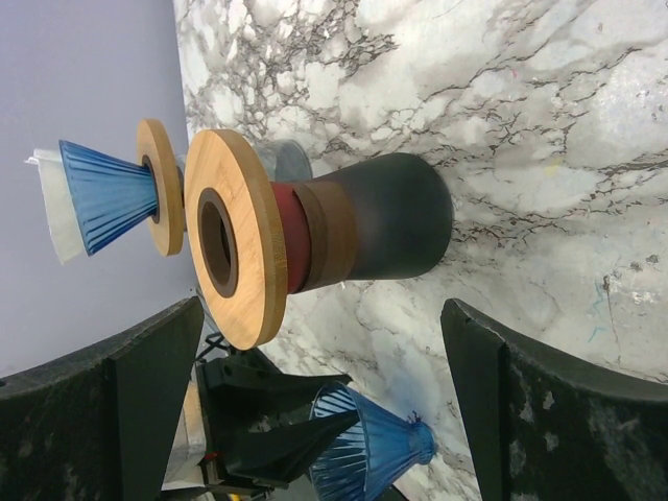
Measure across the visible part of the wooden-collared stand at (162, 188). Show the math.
Real size ≈ 11.2 cm
Edges: (151, 119), (173, 254)
Size in pixels = √((173 − 151)² + (254 − 119)²) = 137 px
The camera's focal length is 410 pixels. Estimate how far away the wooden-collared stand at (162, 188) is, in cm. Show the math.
Depth = focal length × real size ÷ size in pixels = 410 × 11.2 ÷ 137 = 33.5 cm
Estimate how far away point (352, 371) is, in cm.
41.0
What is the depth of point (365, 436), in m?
0.278
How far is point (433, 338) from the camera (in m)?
0.304
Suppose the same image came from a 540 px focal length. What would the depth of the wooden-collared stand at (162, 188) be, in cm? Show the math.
Depth = focal length × real size ÷ size in pixels = 540 × 11.2 ÷ 137 = 44.1 cm
